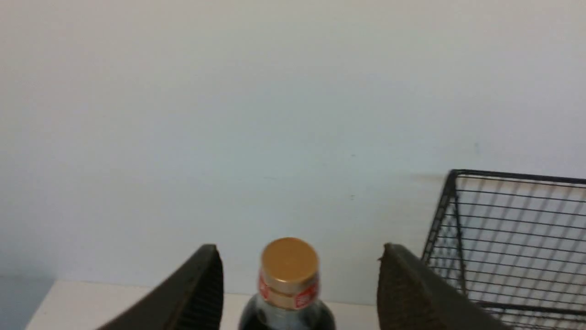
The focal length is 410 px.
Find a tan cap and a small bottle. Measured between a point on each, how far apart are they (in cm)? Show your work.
Tan cap: at (290, 264), depth ≈ 21.7 cm
Small bottle: at (285, 307), depth ≈ 21.8 cm
Offset across the image ≈ 2.3 cm
Depth offset = 21.8 - 21.7 = 0.1 cm
Straight-line distance = √(offset across the image² + depth offset²) = √(2.3² + 0.1²) = 2.3 cm
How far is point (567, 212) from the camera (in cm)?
38.8
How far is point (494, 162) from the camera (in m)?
0.37
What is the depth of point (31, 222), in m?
0.45
